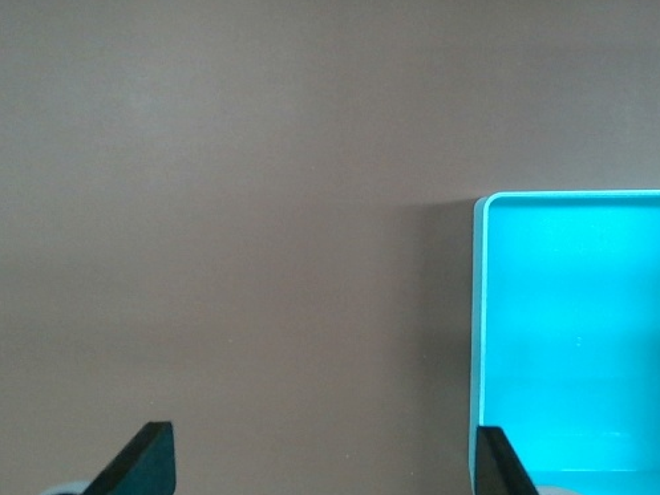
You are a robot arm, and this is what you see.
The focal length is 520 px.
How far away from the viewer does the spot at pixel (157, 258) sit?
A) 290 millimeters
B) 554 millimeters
B
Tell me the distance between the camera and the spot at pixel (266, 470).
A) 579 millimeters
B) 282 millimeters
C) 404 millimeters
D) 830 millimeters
A
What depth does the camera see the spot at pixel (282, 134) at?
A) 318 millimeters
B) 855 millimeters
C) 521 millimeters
C
